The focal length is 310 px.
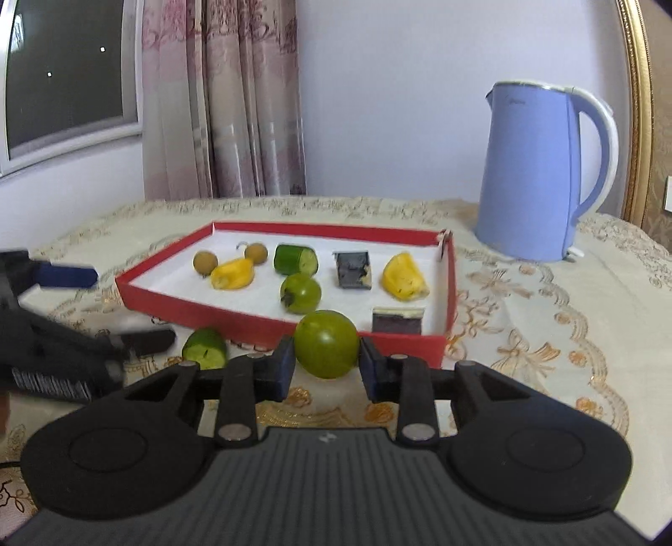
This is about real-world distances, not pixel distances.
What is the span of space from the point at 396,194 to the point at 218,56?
2.728ft

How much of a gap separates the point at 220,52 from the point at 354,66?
0.534 metres

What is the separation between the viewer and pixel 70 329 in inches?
4.14

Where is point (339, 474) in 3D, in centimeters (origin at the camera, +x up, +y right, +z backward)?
(-3.6, 0.2, -4.6)

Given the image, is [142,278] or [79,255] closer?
[142,278]

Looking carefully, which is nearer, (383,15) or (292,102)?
(383,15)

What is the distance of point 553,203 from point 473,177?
0.739 metres

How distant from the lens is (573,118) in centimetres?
26.3

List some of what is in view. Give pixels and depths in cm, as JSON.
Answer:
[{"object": "embroidered tablecloth", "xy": [546, 318], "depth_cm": 23.3}, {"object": "curtain", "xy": [222, 105], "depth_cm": 89.7}, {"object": "blue kettle", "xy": [542, 177], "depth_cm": 30.8}, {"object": "round green fruit", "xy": [325, 344], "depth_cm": 13.0}]

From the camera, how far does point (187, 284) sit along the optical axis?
0.329 metres

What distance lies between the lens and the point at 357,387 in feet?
0.642

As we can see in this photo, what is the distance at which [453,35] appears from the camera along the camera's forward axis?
790 mm

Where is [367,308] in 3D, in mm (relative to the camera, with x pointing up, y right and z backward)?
(-38, 36, -273)

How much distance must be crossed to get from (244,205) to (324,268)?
1.122ft

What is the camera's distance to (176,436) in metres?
0.051

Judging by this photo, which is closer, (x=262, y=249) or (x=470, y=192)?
(x=262, y=249)

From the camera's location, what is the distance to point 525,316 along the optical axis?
9.53 inches

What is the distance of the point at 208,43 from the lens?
0.797 m
